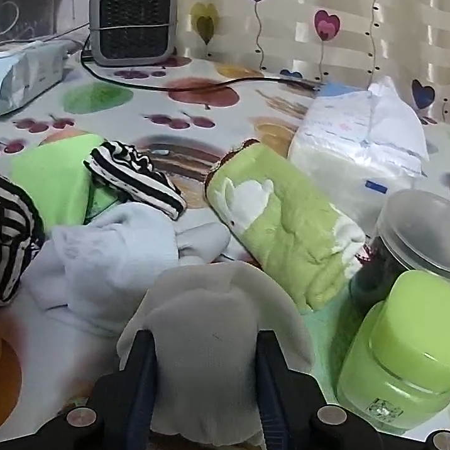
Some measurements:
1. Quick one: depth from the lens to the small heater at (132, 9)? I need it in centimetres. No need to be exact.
43 centimetres.
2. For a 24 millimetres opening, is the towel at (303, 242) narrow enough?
No.
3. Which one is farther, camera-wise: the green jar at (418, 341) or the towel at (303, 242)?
The towel.
